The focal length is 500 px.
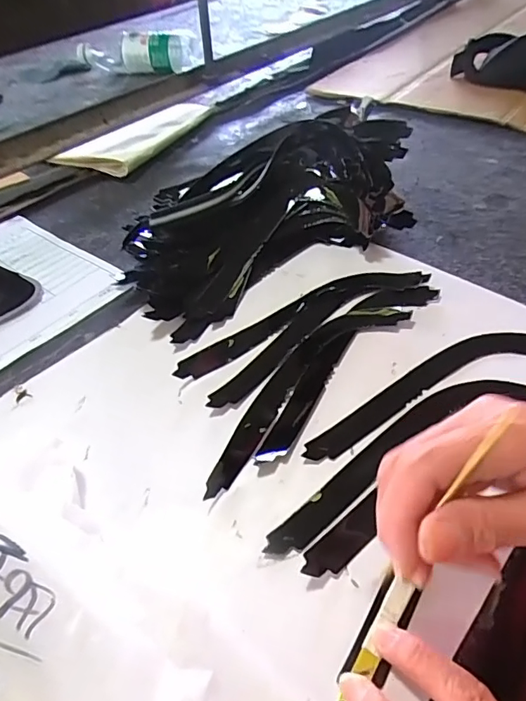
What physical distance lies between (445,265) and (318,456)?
22.7cm

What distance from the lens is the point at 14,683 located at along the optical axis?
0.22 metres

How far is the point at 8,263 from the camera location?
503 millimetres

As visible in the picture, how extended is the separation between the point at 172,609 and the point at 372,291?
0.28 m

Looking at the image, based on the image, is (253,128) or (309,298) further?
(253,128)

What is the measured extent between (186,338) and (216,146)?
1.264 ft

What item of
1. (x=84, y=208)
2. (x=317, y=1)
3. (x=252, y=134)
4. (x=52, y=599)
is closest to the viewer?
(x=52, y=599)

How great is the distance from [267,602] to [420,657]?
0.07 metres

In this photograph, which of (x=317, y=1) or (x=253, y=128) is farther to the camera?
(x=317, y=1)

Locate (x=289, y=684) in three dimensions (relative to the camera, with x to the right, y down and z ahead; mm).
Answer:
(12, 149, 221)

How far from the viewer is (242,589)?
0.25 metres

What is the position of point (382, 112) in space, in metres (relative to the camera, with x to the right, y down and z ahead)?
(0.163, -0.325, 0.681)

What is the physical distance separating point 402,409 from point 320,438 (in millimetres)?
61

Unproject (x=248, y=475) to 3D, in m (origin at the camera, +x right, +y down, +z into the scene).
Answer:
(-0.009, 0.076, 0.304)

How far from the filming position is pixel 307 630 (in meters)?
0.24

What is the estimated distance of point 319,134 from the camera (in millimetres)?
434

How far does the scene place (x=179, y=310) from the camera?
405mm

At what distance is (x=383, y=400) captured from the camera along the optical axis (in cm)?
33.6

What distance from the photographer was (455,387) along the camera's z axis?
33.9cm

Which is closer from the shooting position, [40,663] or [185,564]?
[40,663]

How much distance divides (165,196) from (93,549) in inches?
13.46

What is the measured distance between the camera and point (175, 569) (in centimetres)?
25.5

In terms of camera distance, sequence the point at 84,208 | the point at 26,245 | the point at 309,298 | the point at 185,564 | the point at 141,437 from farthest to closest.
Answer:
the point at 84,208, the point at 26,245, the point at 309,298, the point at 141,437, the point at 185,564
